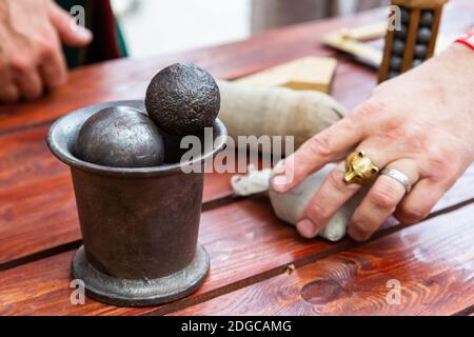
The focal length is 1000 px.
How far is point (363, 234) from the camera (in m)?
0.865
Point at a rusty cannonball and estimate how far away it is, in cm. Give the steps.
Pixel: (120, 139)
Edges: (78, 135), (163, 144)
Apparent size = √((163 − 78)² + (144 − 135)²) = 85 px
Real size ≈ 6.3 cm
Depth = focal length × real size / apparent size = 1000 × 6.3 / 85 = 74.1 cm
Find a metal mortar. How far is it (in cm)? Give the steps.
Pixel: (136, 221)
Edges: (87, 107), (168, 301)
Apparent size = √((168 − 87)² + (301 − 107)²) = 210 px
Real size ≈ 16.1 cm
Depth = focal length × real size / apparent size = 1000 × 16.1 / 210 = 76.7 cm
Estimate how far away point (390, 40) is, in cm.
110.8
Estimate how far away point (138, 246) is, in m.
0.765
